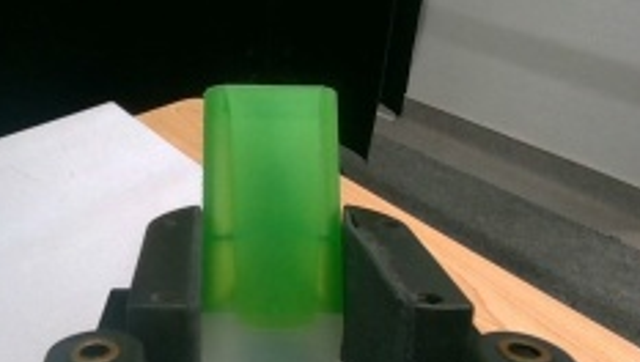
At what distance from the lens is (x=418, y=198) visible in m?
1.73

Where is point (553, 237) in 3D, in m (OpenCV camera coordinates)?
(0.581, 0.147, 1.625)

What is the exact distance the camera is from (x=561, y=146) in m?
1.80

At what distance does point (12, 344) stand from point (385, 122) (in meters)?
1.85

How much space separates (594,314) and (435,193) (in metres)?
0.52

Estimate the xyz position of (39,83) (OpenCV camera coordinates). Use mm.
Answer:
(-481, -170, 978)

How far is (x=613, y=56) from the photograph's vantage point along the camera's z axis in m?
1.62

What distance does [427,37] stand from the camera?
1.97 metres

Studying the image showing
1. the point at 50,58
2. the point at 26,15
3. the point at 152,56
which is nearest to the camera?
the point at 26,15

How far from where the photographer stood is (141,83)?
1171 mm

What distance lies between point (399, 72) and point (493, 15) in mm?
330

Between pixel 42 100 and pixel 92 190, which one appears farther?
pixel 42 100

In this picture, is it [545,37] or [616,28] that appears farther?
[545,37]

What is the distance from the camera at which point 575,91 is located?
171.9cm

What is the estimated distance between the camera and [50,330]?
30.3cm

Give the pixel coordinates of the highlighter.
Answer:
(270, 237)

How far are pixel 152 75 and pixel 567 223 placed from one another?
1142mm

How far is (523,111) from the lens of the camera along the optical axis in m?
1.83
